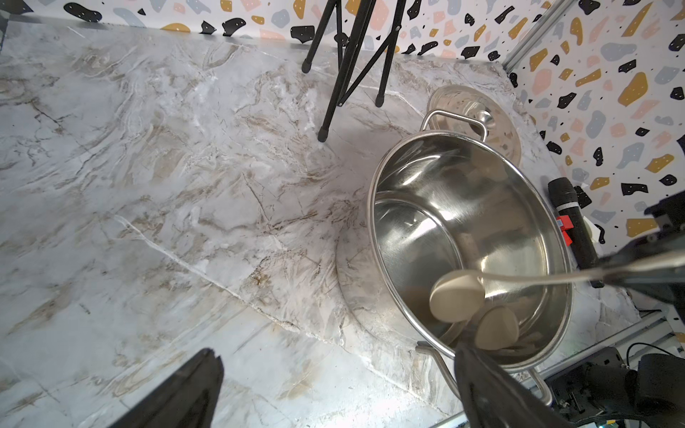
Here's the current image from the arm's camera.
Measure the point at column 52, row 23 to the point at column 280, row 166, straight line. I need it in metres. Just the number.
0.444
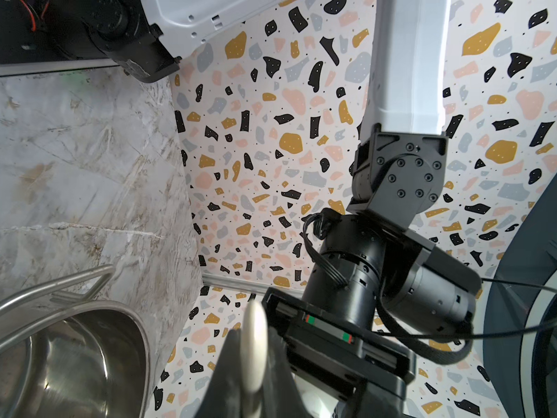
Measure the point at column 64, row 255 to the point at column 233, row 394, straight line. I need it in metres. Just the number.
0.386
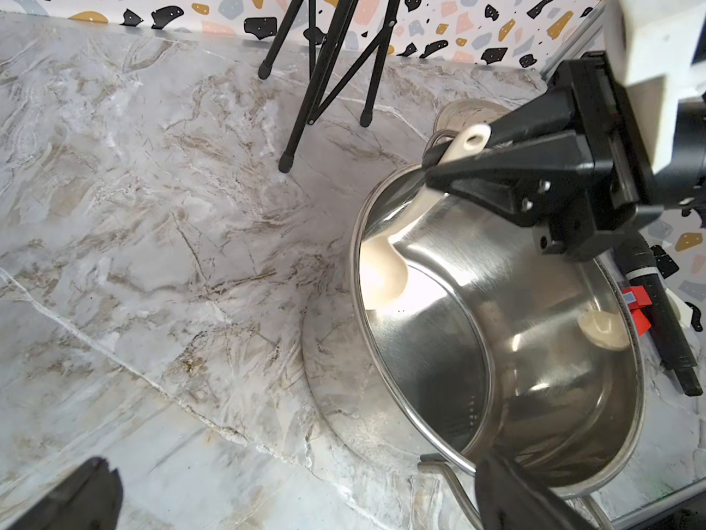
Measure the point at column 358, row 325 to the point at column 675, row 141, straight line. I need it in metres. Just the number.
0.190
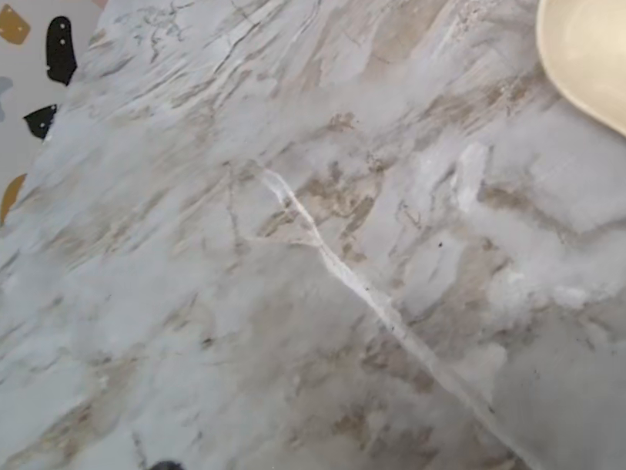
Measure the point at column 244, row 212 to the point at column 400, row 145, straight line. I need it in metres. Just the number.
0.074
